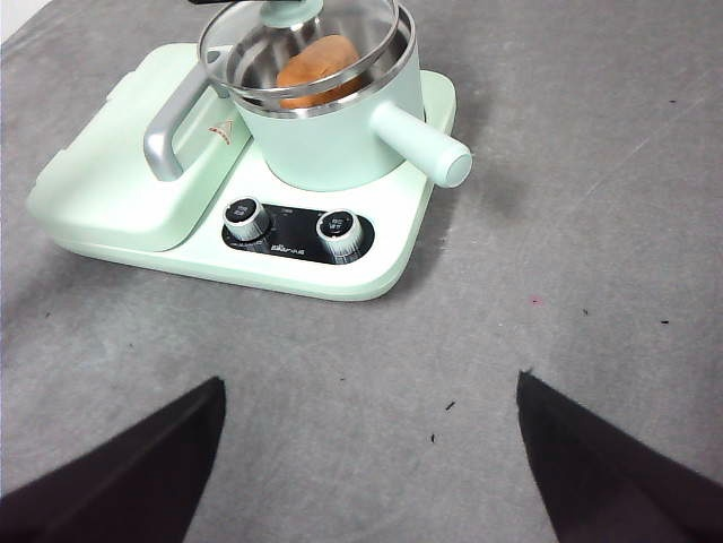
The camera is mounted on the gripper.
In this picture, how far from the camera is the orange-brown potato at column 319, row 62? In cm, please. Around 39.7 centimeters.
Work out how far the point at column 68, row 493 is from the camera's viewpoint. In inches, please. Around 2.9 inches.
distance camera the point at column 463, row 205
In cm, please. Around 47.1 centimeters.
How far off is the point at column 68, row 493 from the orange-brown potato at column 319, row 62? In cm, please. Around 37.6 centimeters.
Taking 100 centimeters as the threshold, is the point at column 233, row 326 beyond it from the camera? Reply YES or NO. NO.
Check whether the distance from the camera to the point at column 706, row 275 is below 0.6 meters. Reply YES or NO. YES.
